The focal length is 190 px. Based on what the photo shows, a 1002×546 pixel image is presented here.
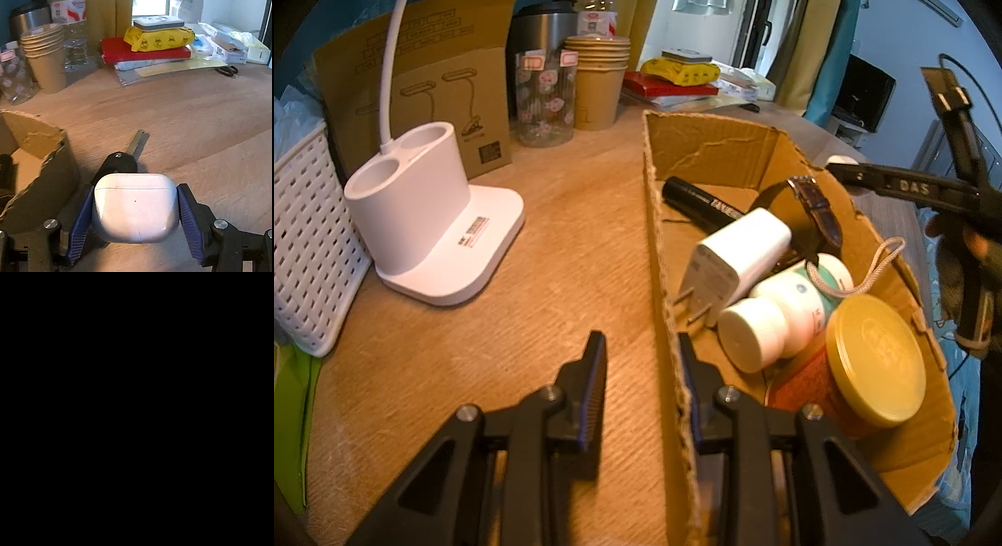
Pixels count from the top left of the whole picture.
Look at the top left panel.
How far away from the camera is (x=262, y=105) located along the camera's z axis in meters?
0.29

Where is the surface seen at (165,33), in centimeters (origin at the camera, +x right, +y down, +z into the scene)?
(5.7, -19.8, 32.3)

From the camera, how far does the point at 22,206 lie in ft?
0.34

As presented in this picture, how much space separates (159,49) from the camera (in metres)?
0.34

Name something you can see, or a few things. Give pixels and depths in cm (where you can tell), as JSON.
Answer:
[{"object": "black key", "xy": [122, 160], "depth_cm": 19.1}, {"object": "patterned jar", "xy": [12, 75], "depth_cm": 24.9}, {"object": "water bottle", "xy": [70, 20]}]

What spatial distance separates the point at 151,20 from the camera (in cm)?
32.1

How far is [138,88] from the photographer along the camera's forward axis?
1.030 ft

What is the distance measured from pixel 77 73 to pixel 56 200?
28.4 centimetres

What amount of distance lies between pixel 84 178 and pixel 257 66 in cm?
49.4

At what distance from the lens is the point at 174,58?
363mm

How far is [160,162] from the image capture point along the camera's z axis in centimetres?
21.0

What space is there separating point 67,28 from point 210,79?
0.942ft

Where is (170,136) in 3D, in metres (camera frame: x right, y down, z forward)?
(0.043, 0.000, 0.237)

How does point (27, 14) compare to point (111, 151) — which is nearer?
point (111, 151)

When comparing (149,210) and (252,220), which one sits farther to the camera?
(252,220)

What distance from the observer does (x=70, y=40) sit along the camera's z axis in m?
0.31

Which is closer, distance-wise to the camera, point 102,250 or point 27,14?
point 102,250

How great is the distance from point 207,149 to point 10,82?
12.44 inches
